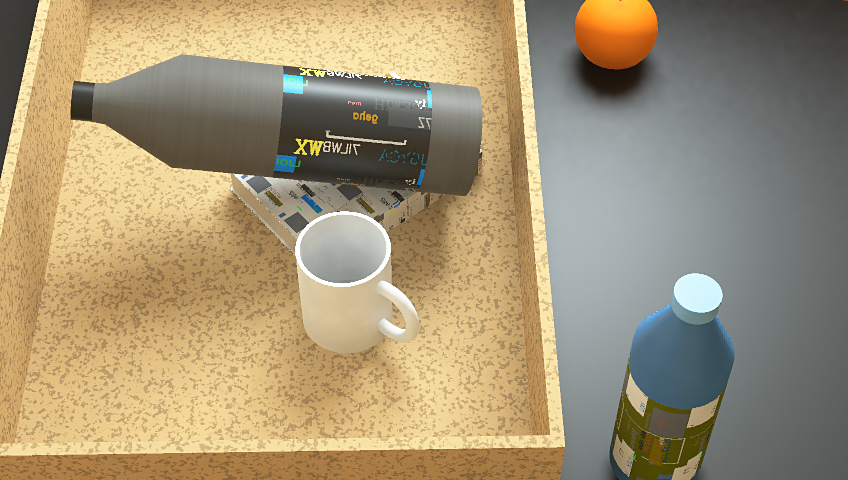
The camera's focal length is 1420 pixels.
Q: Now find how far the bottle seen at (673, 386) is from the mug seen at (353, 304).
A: 25.6 centimetres.
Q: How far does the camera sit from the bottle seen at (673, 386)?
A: 91.1 centimetres.
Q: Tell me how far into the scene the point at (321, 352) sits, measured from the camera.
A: 109.8 centimetres.
